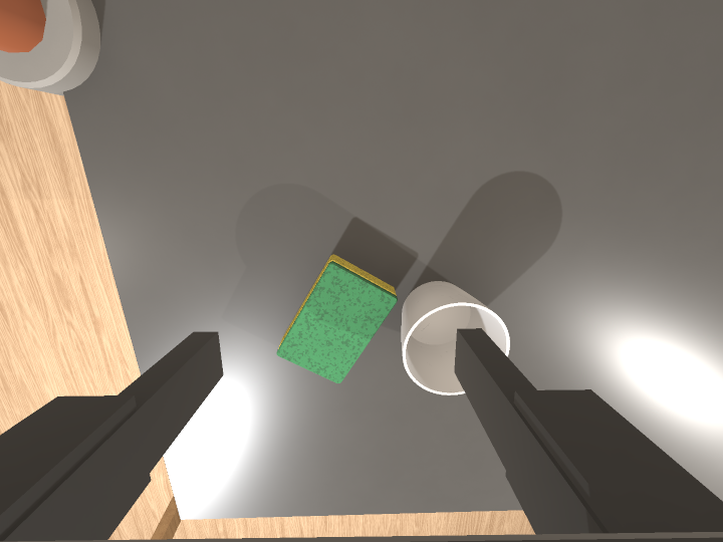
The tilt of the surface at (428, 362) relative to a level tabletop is 82 deg.
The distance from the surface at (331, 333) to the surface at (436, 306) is 9.9 cm.
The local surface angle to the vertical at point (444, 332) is 90 deg.
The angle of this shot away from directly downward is 20 deg.
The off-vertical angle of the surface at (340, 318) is 90 deg.
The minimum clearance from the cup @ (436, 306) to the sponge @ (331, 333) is 1.1 cm.
